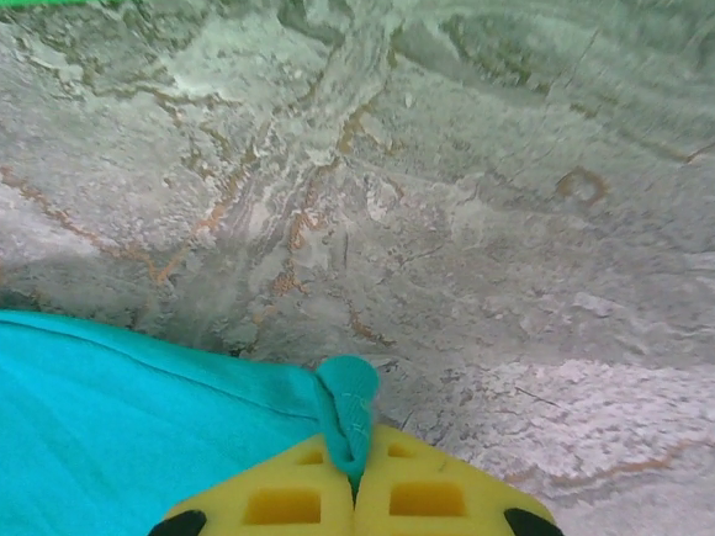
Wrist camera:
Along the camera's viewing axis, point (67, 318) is 15.8cm out.
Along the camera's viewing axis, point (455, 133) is 15.6cm out.
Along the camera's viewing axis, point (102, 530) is 15.7cm out.
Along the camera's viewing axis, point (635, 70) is 15.3cm out.
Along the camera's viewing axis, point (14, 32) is 17.2cm out.
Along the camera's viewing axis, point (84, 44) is 17.0cm out.
